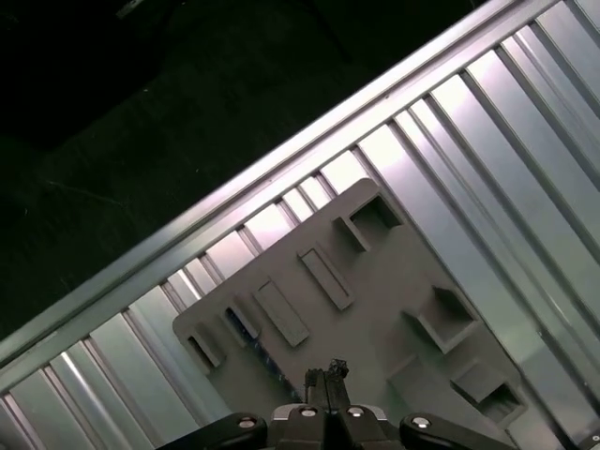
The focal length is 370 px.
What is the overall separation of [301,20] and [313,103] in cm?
27.3

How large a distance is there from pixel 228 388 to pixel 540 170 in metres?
0.32

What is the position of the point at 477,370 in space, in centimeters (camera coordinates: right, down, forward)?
(14.0, 11.2, 29.0)

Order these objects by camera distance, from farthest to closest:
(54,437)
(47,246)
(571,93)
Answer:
(47,246), (571,93), (54,437)

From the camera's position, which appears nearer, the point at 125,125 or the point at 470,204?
the point at 470,204

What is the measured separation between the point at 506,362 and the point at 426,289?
9.2 centimetres

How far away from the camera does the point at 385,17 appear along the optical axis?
3.681 feet

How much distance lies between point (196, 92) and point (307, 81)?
33.6 centimetres

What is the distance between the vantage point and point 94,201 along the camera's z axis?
3.573ft

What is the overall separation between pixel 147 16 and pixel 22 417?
1138 millimetres

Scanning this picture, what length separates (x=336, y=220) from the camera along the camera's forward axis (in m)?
0.31

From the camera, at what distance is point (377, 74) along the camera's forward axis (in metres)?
1.10

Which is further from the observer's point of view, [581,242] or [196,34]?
[196,34]

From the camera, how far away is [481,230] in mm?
317

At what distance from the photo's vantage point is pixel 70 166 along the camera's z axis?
1.10 m

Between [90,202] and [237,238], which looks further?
[90,202]

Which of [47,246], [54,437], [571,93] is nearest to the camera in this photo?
[54,437]

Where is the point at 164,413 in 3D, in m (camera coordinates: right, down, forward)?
(-0.112, 0.153, 0.305)

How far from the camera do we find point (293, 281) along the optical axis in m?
0.30

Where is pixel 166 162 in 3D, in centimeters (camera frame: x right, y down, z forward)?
(-39.6, -19.7, 109.6)

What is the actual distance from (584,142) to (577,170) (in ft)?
0.08

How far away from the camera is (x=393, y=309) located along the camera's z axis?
1.002ft

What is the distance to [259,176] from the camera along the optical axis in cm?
31.6
